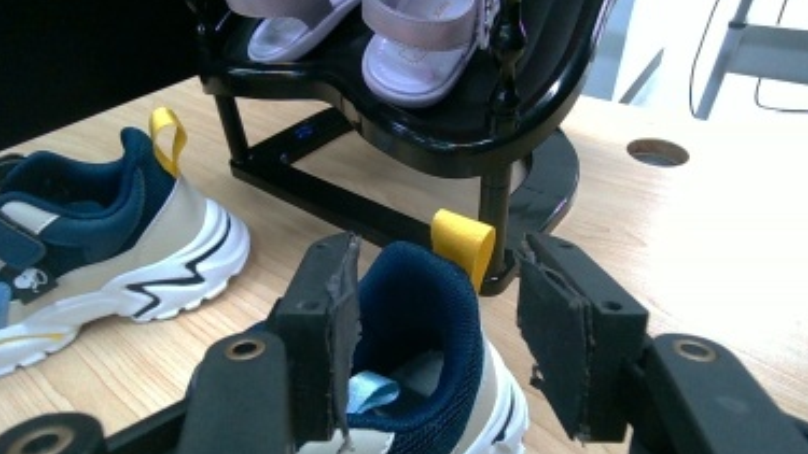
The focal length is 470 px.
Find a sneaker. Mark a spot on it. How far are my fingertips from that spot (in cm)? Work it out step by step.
Where the fingertips would meet: pixel (436, 269), depth ≈ 11.2 cm
Sneaker: pixel (85, 242), depth ≈ 24.2 cm
Forward = object depth − fingertip depth = 24.2 − 11.2 = 13.0 cm
Right of the fingertips ≈ -17.3 cm
Down from the fingertips ≈ -0.7 cm
Distance = √(forward² + right² + down²) = √(13.0² + (-17.3)² + (-0.7)²) = 21.7 cm
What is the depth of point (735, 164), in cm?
38.3
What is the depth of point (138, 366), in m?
0.264
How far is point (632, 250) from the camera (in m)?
0.313
